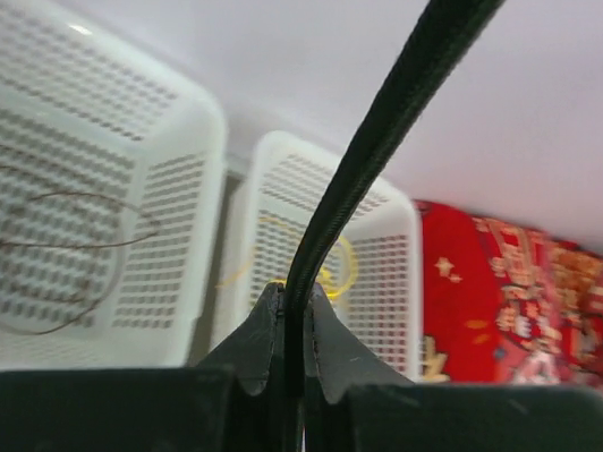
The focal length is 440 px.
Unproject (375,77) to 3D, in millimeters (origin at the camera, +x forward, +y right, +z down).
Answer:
(404, 67, -134)

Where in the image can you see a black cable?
(378, 134)

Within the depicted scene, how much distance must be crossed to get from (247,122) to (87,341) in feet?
0.891

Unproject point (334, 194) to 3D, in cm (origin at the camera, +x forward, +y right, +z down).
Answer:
(7.8, 0.6, -0.6)

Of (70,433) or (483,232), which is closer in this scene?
(70,433)

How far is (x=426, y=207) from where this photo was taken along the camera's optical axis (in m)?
0.657

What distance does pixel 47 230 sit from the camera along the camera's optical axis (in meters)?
0.382

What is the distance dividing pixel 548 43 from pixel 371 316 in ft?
1.178

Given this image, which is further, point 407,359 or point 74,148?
point 407,359

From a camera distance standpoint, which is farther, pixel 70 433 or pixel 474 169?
pixel 474 169

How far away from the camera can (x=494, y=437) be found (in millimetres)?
31

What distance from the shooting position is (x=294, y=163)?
49.4cm

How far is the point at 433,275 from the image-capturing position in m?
0.610

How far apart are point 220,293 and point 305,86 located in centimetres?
22.8

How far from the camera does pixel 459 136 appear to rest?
48.6 centimetres

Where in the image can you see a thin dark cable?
[39, 245]

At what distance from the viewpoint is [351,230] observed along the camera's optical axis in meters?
0.624

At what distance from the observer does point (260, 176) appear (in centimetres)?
43.1

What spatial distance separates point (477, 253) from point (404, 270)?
0.126m
